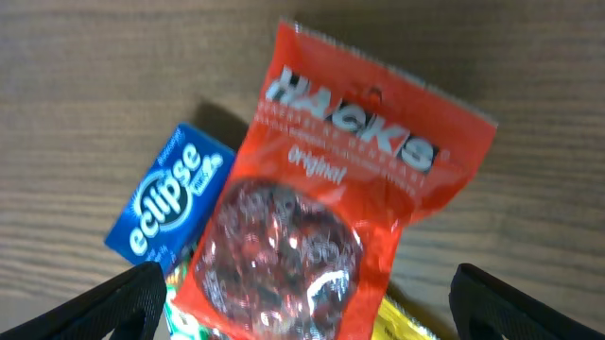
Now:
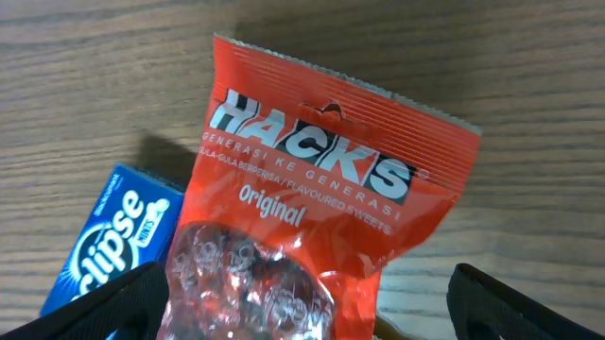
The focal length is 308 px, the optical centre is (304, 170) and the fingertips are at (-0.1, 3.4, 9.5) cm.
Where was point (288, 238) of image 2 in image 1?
[329, 193]
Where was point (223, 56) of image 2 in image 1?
[284, 38]
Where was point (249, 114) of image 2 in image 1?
[300, 90]
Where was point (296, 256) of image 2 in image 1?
[334, 208]
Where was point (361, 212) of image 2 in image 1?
[393, 177]
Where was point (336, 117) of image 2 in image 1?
[376, 99]
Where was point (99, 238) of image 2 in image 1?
[160, 182]
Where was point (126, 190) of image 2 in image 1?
[186, 143]
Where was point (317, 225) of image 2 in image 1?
[355, 184]
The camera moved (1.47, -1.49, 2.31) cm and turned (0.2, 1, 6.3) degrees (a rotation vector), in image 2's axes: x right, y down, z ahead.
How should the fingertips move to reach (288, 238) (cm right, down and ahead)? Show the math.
In image 1: (329, 193)
Lens distortion: small
Without the rotation = (329, 193) rotated by (-0.2, -1, -6.3) degrees = (326, 191)
Shift in y = 191 − 238 = -47 px
Pixels from centre = 191 − 170 = 21 px
Depth = (focal length × move down − pixels from centre × move ahead) ÷ shift = (308 × (-1.49) − 21 × 2.31) ÷ (-47) = (-458.92 − 48.51) ÷ (-47) = -507.43 ÷ (-47) = 10.8 cm
Right of the camera = (x − centre x) × depth ÷ focal length = (288 − 304) × 10.8 ÷ 308 = -0.6 cm
Down from the camera = (y − centre y) × depth ÷ focal length = (238 − 170) × 10.8 ÷ 308 = 2.4 cm
From the fingertips = (right, down, depth) − fingertips = (-0.6, 2.4, 10.8) − (-0.1, 3.4, 9.5) = (-0.5, -1.0, 1.3) cm
Would closing now pinch that exact spot? no
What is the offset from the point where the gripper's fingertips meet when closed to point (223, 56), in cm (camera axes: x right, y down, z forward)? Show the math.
In image 1: (284, 38)
Lens distortion: small
Without the rotation = (284, 38) rotated by (-0.2, -1, -6.3) degrees = (264, 42)
Shift in x = 264 − 223 = 41 px
Pixels from centre = 264 − 304 = -40 px
Depth = (focal length × move right − pixels from centre × move ahead) ÷ shift = (308 × 1.47 − (-40) × 2.31) ÷ 41 = (452.76 − (-92.4)) ÷ 41 = 545.16 ÷ 41 = 13.3 cm
Right of the camera = (x − centre x) × depth ÷ focal length = (223 − 304) × 13.3 ÷ 308 = -3.5 cm
Down from the camera = (y − centre y) × depth ÷ focal length = (56 − 170) × 13.3 ÷ 308 = -4.9 cm
From the fingertips = (right, down, depth) − fingertips = (-3.5, -4.9, 13.3) − (-0.1, 3.4, 9.5) = (-3.4, -8.3, 3.8) cm
Would closing now pinch that exact spot? no
